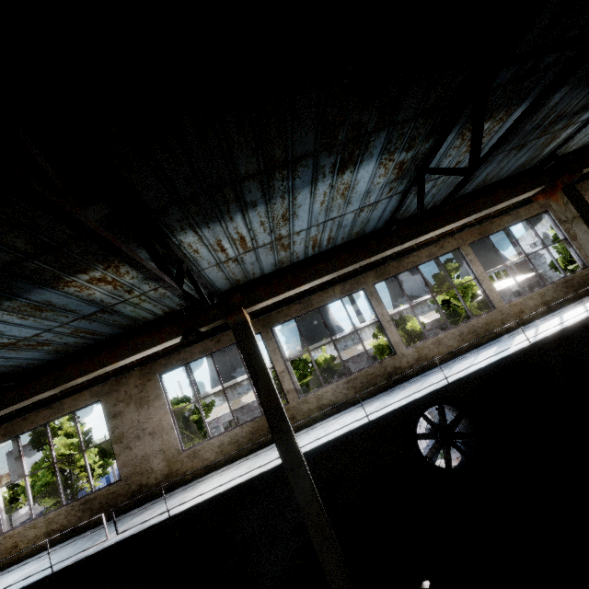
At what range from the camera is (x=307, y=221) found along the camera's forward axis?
8.41 meters

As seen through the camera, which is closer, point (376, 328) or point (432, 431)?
point (432, 431)

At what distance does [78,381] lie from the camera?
7270 mm

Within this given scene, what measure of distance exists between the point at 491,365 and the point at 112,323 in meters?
11.2

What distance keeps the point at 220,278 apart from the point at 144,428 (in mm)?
5485

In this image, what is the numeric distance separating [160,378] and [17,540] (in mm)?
5955

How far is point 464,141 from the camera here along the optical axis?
7.87 metres

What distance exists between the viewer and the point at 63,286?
256 inches

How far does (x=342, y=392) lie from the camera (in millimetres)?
9930

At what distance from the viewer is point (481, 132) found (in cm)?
614

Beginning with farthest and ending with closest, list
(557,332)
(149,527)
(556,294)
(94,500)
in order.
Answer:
(556,294), (94,500), (557,332), (149,527)

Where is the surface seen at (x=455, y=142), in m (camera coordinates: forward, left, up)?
(7.71, -4.21, 3.99)

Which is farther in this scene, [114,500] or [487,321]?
[487,321]

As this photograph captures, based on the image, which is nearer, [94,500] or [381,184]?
[381,184]

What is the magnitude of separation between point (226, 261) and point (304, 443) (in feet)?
18.1

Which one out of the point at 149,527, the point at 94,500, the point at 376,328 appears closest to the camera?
the point at 149,527

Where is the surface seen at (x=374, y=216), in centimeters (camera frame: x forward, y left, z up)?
(1012, -273, 267)

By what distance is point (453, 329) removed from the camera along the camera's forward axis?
10.5 metres

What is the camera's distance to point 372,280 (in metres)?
10.9

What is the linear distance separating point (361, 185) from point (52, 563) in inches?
481

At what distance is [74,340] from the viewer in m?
9.30

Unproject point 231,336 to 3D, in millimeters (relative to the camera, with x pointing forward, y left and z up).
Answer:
(10352, 2216, -1472)

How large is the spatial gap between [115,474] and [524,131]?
217ft
